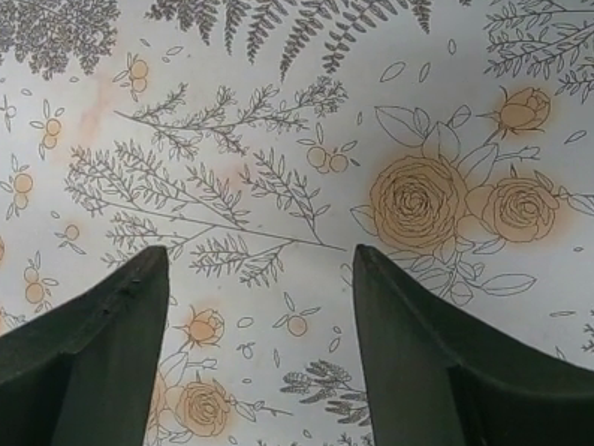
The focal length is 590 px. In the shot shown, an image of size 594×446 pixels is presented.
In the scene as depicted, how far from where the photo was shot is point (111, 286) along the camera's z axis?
4.49 inches

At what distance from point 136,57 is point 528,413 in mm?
279

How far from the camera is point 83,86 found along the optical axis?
303 mm

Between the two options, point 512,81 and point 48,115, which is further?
point 48,115

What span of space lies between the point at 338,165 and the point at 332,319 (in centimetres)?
6.9

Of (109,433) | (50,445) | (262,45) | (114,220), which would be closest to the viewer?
(50,445)

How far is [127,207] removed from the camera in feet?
0.975

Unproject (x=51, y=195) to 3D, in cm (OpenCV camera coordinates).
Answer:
(-13.3, -1.5, 31.2)

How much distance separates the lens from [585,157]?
232 mm

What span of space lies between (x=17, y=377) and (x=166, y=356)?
23.3 cm

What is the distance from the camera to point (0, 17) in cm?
32.0

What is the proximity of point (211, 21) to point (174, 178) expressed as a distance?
0.079 meters

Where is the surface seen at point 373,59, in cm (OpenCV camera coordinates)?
(3.3, -7.2, 25.6)

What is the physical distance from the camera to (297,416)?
0.273 metres

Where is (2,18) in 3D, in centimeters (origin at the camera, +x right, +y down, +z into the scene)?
(-16.9, -11.7, 31.9)

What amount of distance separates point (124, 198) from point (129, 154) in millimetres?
22

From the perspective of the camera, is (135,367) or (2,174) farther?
(2,174)

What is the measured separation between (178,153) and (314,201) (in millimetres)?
74

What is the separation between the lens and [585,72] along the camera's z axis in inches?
9.07

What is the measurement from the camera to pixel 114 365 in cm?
9.8

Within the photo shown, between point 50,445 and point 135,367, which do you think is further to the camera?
point 135,367

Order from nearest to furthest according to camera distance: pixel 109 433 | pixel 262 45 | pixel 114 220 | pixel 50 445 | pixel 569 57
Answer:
pixel 50 445 → pixel 109 433 → pixel 569 57 → pixel 262 45 → pixel 114 220

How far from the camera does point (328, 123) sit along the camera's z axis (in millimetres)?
263
